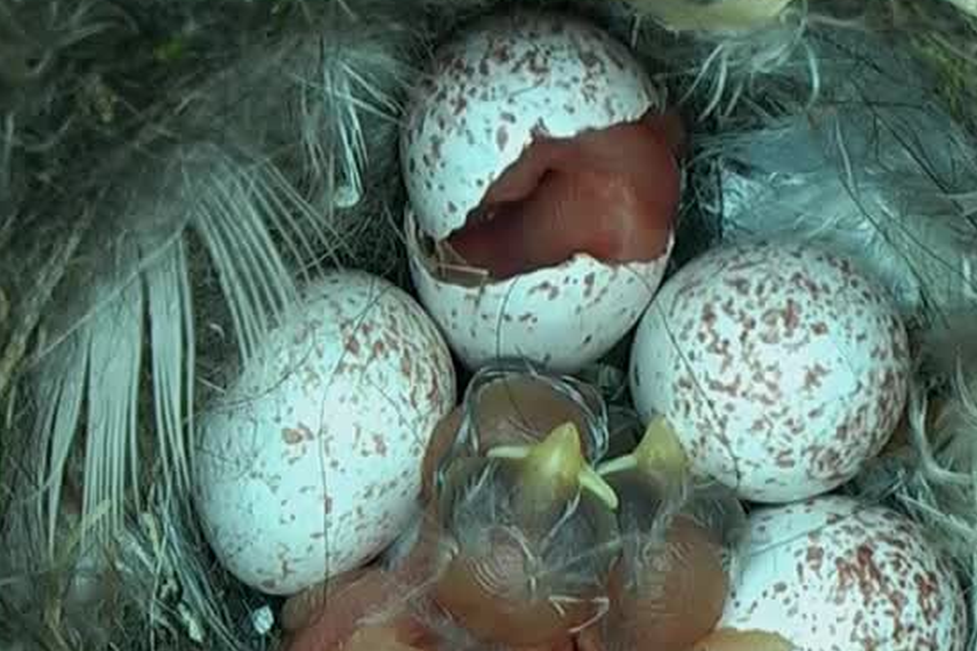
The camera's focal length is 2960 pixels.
I'd like the distance from the camera to the hatching chick located at (520, 619). Tell me briefly.
Answer: Roughly 13.7 centimeters from the viewpoint.
Check whether the distance from the camera to the white speckled egg located at (488, 144) is below 30 centimeters.
Answer: Yes
Estimate the distance between the camera and the point at (201, 420). Answer in a sentence.
Answer: The depth is 14.0 centimeters.
